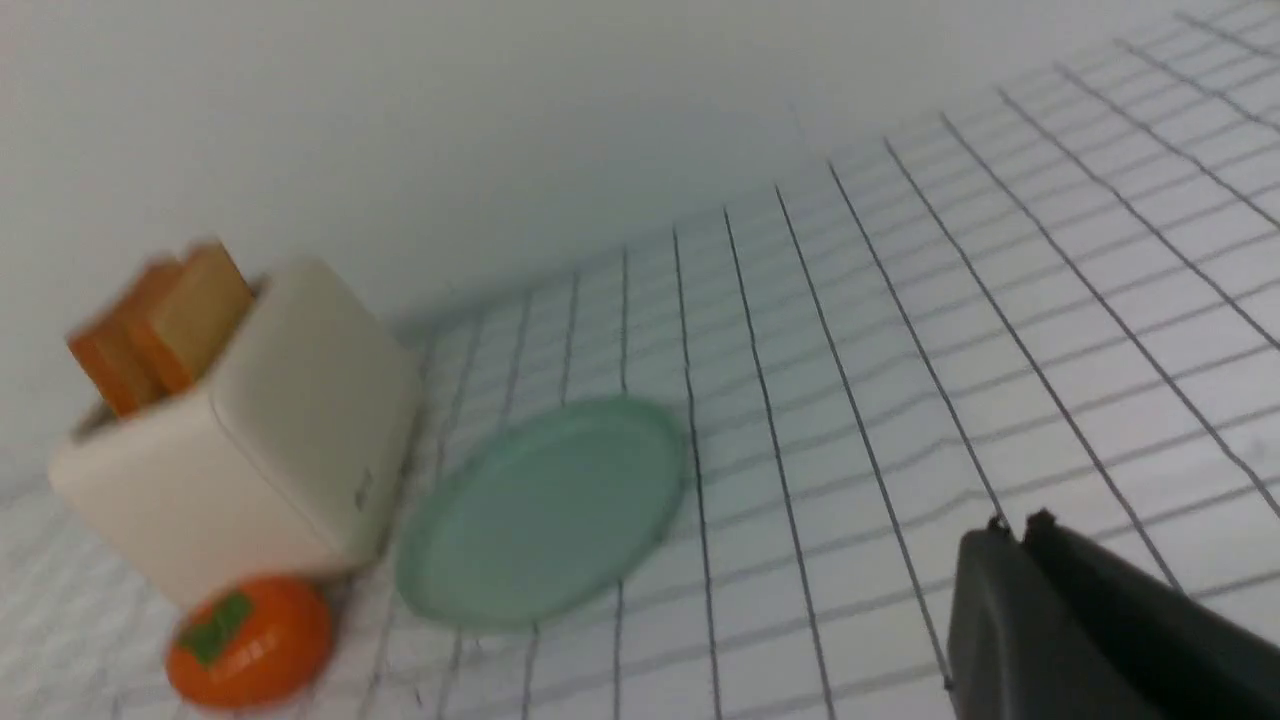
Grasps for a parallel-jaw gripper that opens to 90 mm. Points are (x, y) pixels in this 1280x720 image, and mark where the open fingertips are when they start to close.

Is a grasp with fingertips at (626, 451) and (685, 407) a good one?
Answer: Yes

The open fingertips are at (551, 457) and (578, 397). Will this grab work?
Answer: Yes

